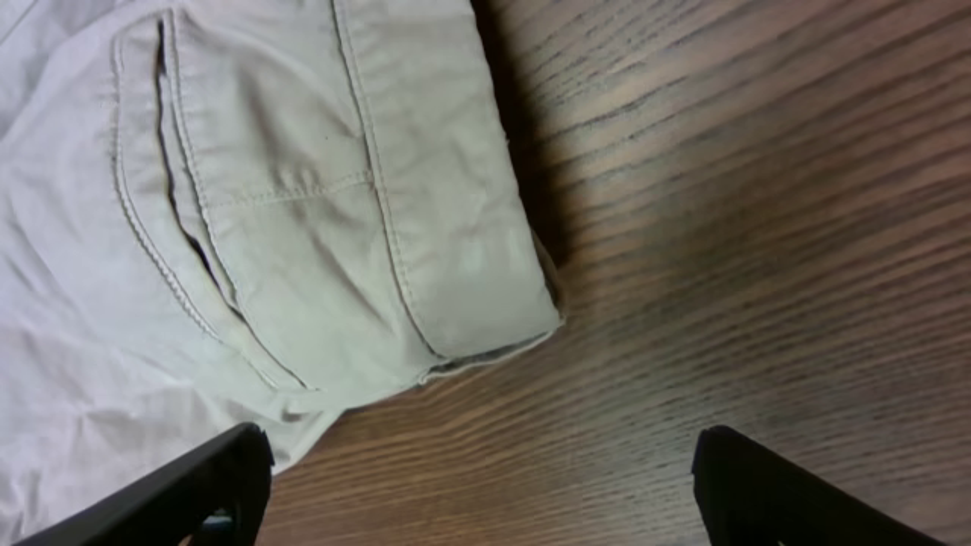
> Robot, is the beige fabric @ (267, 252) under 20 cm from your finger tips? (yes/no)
Yes.
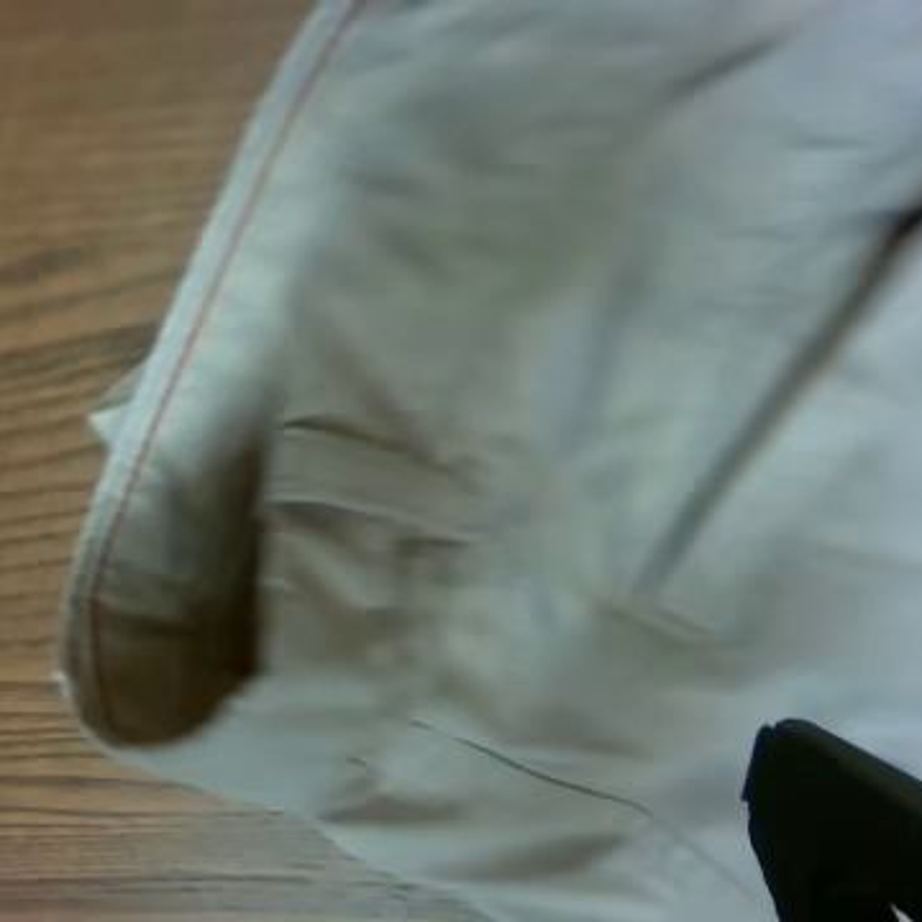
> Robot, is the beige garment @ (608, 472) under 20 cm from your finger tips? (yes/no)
Yes.
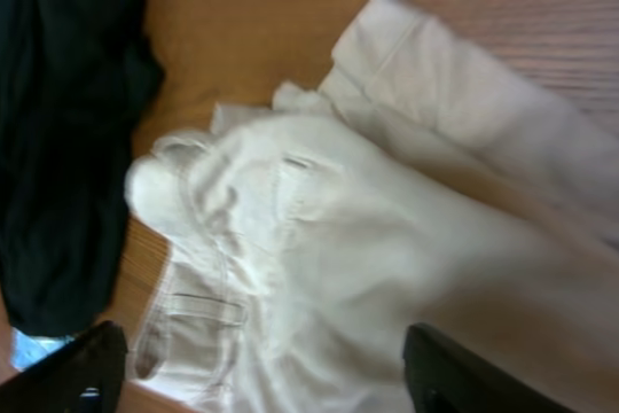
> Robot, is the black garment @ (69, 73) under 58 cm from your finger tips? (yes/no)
Yes.
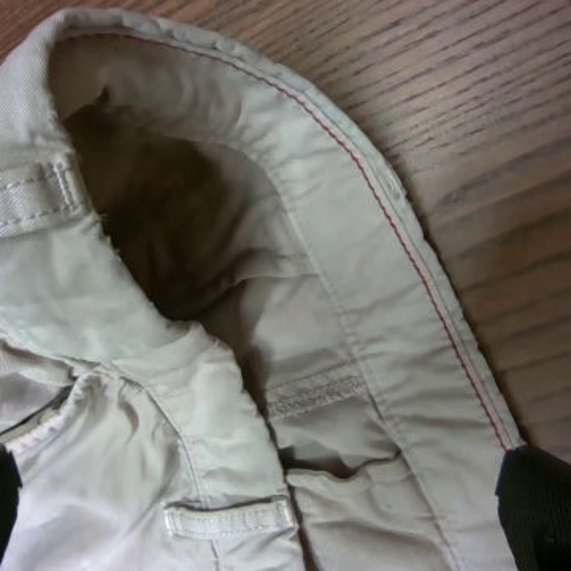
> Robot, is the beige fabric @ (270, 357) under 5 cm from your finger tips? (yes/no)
No.
